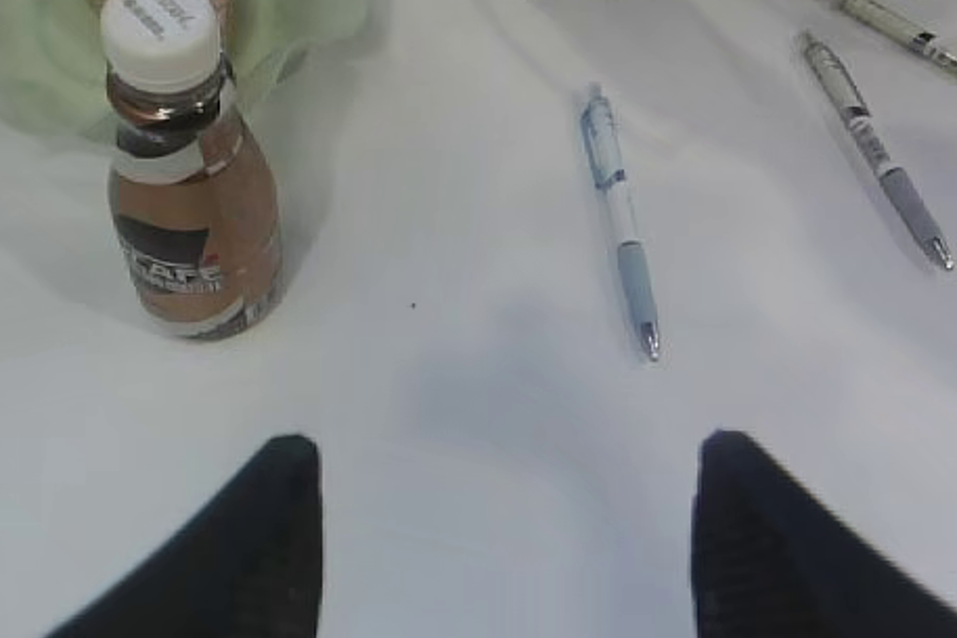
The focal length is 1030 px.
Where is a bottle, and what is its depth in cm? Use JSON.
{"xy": [191, 191], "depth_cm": 33.6}
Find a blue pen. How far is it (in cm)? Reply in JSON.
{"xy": [597, 122], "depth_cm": 49.4}
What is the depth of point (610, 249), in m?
0.468
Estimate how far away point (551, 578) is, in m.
0.388
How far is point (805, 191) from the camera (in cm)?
50.0
